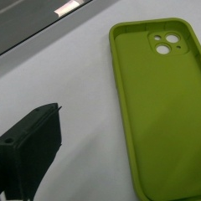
Between the case seen at (174,113) and the surface at (154,12), which is at greater depth? Answer in a sentence. The surface at (154,12) is further away.
Between the surface at (67,106) and the surface at (22,44), which is at greater depth? Answer in a sentence. The surface at (22,44) is further away.
Between the surface at (46,77) and the surface at (35,123), which is at greater depth? Answer in a sentence. The surface at (46,77) is further away.
